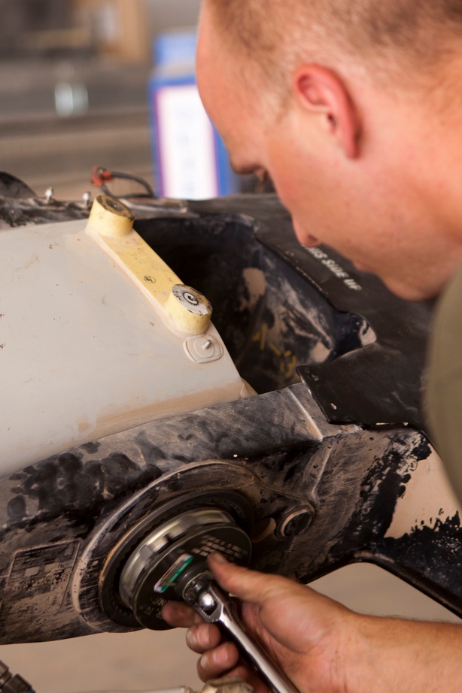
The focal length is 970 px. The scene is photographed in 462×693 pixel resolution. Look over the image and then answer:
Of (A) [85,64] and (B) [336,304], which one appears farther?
(A) [85,64]

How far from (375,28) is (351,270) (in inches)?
18.1

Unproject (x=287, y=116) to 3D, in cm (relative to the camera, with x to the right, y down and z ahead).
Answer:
(5, -19, 80)

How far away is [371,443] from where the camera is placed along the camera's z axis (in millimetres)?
965

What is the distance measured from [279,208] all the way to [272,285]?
131 millimetres

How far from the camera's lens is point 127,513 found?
2.84ft

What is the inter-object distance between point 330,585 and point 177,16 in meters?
3.93

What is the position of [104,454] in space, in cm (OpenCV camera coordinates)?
(-11, 10, 87)

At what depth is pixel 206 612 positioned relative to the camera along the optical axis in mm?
924

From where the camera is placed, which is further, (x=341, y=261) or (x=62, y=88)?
(x=62, y=88)

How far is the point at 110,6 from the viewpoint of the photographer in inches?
185

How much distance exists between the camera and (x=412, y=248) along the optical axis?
0.83 metres

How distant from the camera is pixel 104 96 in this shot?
13.7 ft

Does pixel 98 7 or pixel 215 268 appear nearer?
pixel 215 268

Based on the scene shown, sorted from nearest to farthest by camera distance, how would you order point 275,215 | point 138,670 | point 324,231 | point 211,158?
1. point 324,231
2. point 275,215
3. point 138,670
4. point 211,158

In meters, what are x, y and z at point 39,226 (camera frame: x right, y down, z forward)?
(-0.20, -0.13, 1.04)

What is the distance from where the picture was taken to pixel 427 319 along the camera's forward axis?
43.4 inches

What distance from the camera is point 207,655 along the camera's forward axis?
0.98m

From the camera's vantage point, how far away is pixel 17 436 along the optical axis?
0.89m

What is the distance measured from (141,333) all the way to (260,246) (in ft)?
0.95

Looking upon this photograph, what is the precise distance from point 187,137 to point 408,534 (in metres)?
2.20

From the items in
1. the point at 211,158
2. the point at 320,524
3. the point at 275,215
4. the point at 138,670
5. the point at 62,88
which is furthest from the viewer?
the point at 62,88

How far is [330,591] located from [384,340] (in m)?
1.37
